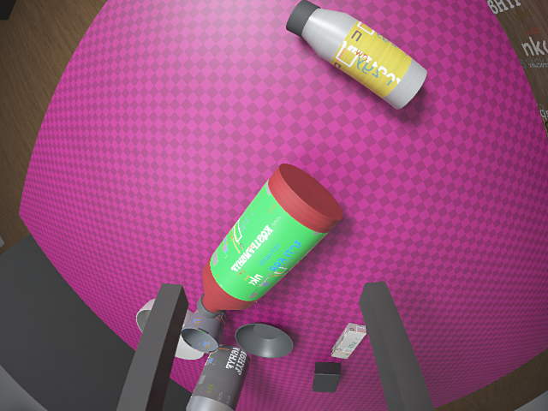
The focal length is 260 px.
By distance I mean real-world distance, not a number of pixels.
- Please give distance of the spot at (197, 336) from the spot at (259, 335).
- 88 millimetres
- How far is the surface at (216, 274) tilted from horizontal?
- 39°
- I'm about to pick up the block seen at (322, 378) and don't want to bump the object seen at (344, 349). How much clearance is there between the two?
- 33 millimetres
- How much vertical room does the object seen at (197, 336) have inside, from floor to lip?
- 53 millimetres
